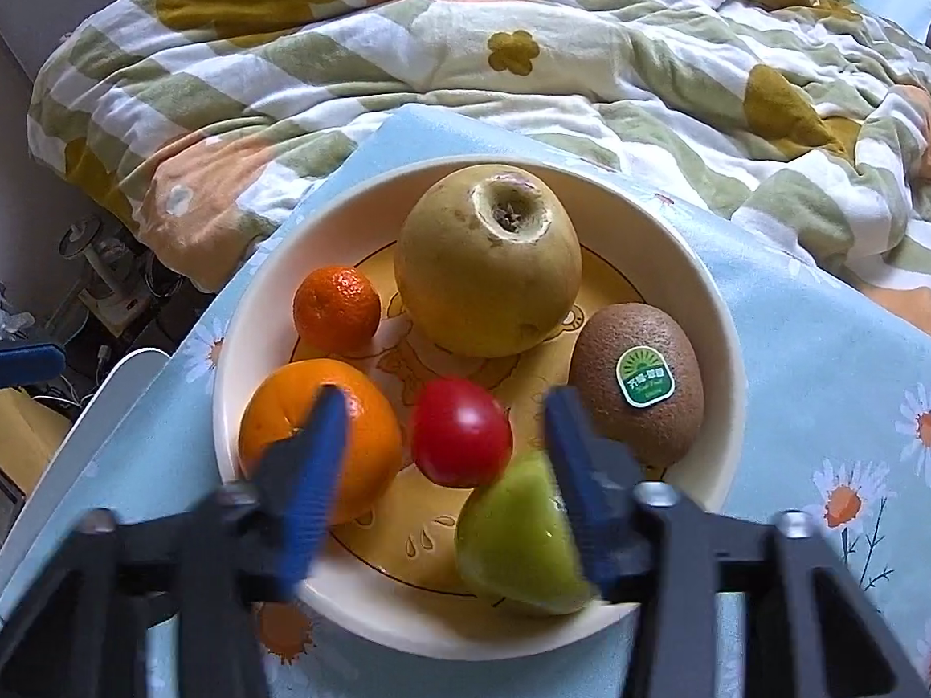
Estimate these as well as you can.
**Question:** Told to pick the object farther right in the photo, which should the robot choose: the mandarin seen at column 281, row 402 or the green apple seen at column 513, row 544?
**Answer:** The green apple.

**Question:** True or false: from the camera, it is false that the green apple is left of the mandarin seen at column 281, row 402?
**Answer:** True.

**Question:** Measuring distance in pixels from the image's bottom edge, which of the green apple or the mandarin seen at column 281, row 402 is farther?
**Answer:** The mandarin.

